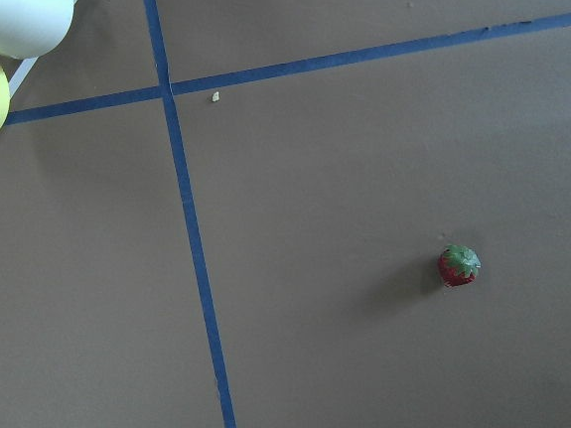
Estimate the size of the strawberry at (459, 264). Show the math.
Physical size ≈ 3.1 cm
Endpoints: (459, 245), (459, 284)
Apparent size = 284 − 245 = 39 px
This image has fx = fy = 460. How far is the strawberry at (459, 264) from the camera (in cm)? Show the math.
Distance = focal length × physical size / apparent size = 460 × 3.1 / 39 = 36.6 cm
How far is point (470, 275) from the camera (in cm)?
36.3
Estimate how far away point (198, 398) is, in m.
0.40
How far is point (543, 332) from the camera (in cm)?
39.7
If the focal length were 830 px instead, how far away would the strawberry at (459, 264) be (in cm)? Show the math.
Distance = focal length × physical size / apparent size = 830 × 3.1 / 39 = 66.0 cm
